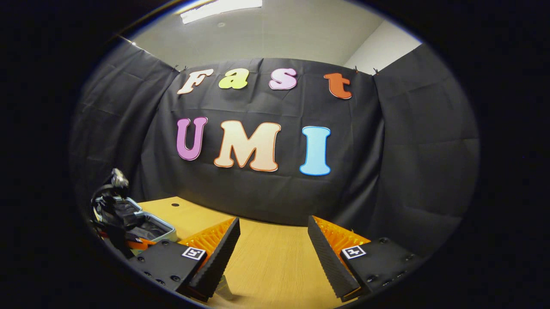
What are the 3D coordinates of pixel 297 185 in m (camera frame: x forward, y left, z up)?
(0.707, -0.119, -0.165)

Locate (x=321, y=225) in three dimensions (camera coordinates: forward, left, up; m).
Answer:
(0.122, -0.048, -0.081)

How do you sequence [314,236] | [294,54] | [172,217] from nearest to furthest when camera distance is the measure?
[314,236] → [172,217] → [294,54]

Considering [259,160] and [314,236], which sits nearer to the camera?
[314,236]

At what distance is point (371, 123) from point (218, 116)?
3.313 ft

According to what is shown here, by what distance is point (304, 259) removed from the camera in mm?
385

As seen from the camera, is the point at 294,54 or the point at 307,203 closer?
the point at 307,203

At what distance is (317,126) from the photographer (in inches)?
29.92

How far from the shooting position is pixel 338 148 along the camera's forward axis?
73.5cm

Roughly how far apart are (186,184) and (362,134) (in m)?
1.19

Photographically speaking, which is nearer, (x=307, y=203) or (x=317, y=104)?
(x=307, y=203)

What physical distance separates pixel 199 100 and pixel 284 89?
0.60 m

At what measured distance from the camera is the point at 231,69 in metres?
0.86

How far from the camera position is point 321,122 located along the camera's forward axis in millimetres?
763

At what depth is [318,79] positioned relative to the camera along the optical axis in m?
0.81

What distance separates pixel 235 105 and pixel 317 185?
72.2 cm

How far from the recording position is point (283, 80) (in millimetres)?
817

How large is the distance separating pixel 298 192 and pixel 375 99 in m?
0.98

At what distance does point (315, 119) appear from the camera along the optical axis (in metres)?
0.77

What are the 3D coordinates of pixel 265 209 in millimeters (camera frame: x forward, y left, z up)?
(711, 55, -322)

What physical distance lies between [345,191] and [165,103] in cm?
152.7

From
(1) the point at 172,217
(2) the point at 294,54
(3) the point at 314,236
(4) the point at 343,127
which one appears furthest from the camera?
(2) the point at 294,54

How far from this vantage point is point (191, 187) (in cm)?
75.5
